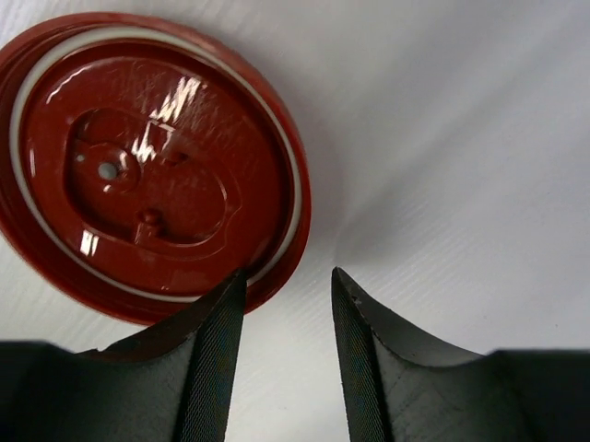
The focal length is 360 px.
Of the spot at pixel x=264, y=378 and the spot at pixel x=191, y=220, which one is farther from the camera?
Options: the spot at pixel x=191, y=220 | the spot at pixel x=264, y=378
the spot at pixel x=264, y=378
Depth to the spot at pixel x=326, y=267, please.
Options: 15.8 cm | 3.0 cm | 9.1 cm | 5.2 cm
15.8 cm
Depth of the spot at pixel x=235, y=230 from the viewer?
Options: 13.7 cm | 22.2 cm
13.7 cm
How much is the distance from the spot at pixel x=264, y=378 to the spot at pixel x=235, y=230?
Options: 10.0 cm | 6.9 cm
10.0 cm
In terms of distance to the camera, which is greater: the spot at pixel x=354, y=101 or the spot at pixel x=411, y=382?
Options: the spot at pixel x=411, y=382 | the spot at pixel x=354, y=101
the spot at pixel x=354, y=101
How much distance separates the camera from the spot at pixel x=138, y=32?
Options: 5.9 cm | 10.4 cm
10.4 cm
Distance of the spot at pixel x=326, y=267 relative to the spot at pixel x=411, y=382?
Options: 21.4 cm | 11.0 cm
11.0 cm
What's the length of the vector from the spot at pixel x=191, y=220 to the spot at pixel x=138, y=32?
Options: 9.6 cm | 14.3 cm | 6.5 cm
6.5 cm
